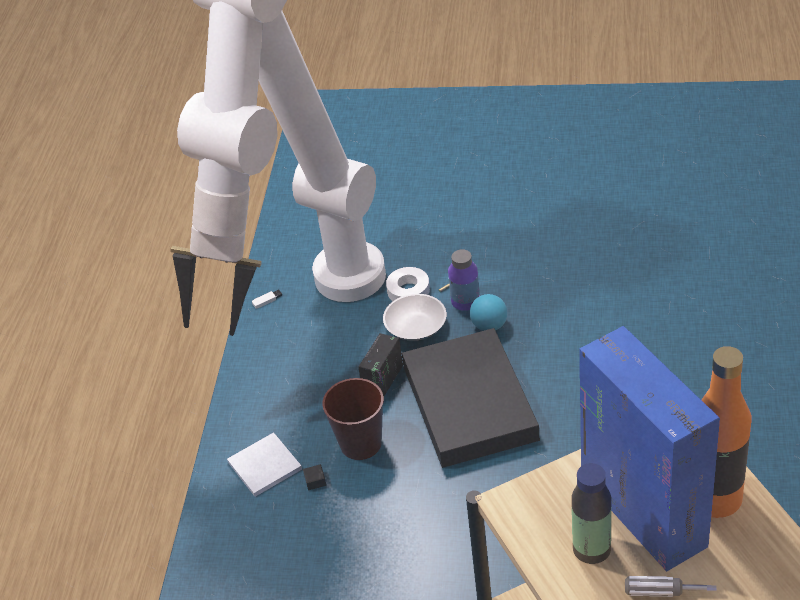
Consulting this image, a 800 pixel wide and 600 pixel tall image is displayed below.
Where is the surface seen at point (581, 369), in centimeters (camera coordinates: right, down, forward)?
(19.3, 7.4, 149.8)

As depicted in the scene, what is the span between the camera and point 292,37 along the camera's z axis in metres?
1.84

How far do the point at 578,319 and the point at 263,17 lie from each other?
704 millimetres

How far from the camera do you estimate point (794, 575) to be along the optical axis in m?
1.51

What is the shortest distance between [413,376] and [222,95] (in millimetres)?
524

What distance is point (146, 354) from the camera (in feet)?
10.03

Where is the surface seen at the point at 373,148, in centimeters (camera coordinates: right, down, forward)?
(-4.7, -26.7, 248.5)

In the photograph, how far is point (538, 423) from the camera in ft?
6.55

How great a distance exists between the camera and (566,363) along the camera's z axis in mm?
2074

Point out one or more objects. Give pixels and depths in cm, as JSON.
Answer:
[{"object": "ball", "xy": [488, 312], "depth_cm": 209.6}, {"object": "box", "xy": [470, 397], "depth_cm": 200.0}]

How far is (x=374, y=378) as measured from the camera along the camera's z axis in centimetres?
203.2

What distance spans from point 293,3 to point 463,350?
217.7 cm

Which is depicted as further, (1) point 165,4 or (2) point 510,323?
(1) point 165,4

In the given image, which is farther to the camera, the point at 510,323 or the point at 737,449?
the point at 510,323

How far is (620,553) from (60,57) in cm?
282.0

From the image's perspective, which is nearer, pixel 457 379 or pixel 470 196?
pixel 457 379

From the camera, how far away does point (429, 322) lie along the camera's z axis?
2157mm

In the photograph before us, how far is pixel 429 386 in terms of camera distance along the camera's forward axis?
202.3cm
